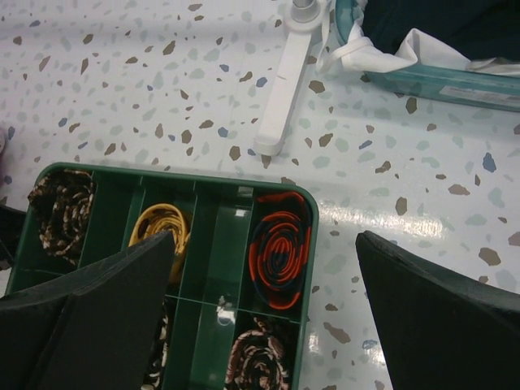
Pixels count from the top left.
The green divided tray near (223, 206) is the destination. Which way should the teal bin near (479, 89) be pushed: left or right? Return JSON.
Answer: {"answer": "left"}
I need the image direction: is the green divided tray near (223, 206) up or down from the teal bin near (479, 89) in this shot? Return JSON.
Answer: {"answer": "down"}
